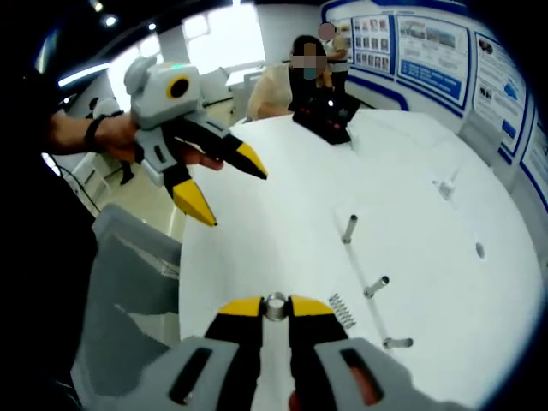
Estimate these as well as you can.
The estimated depth of the point at (x=306, y=287) from the camera is 0.229 metres.
Looking at the point at (x=425, y=253) and the point at (x=229, y=168), what sits nearer the lens is the point at (x=425, y=253).
As far as I can tell, the point at (x=288, y=182) is 0.365 metres from the camera.
From the lens, the point at (x=360, y=89) is about 2.468 metres away.
Relative to the camera, the point at (x=389, y=308) sits at a depth of 0.188 metres.
The estimated distance from the point at (x=425, y=253) to the point at (x=389, y=308) is 0.123 metres.
Measured from the camera, the point at (x=339, y=235) is 0.274 metres away.
